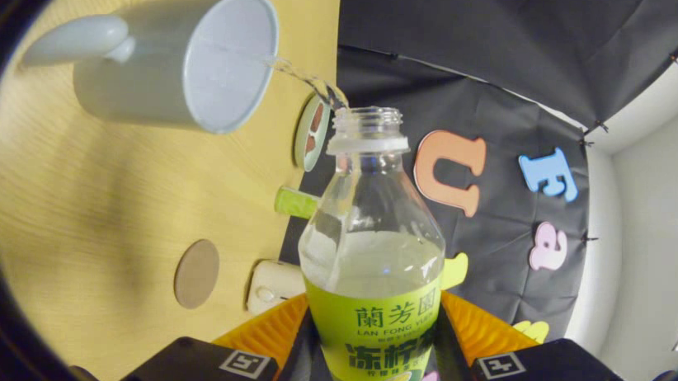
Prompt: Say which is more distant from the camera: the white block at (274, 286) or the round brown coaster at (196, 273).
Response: the white block

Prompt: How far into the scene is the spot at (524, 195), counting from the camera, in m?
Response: 0.877 m

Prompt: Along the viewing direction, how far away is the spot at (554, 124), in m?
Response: 0.950 m

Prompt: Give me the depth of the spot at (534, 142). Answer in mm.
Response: 929 mm

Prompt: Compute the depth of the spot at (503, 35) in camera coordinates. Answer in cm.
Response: 67.0 cm

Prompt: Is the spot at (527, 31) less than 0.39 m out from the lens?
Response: no

